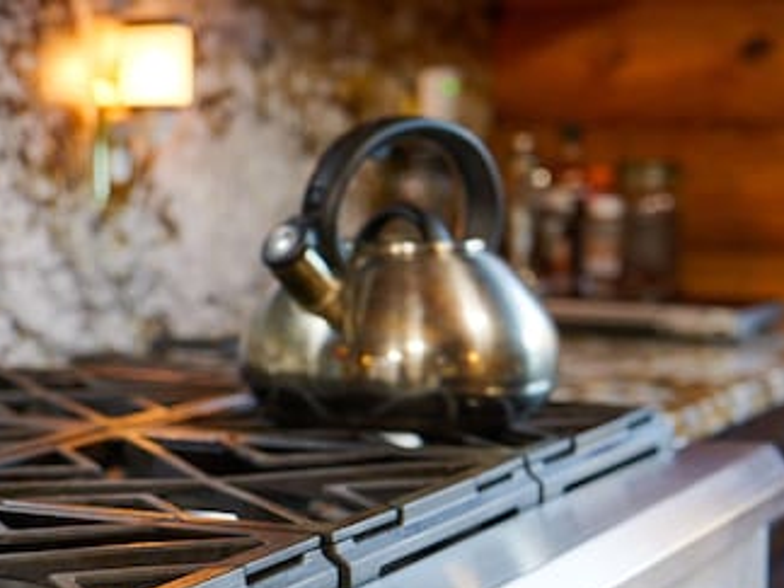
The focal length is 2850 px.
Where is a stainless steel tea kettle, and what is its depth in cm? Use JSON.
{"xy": [400, 303], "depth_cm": 195.2}
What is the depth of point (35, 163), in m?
2.481
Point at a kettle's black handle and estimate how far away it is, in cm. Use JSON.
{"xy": [376, 141], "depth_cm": 195.6}
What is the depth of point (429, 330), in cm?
194.1
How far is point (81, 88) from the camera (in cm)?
253.6
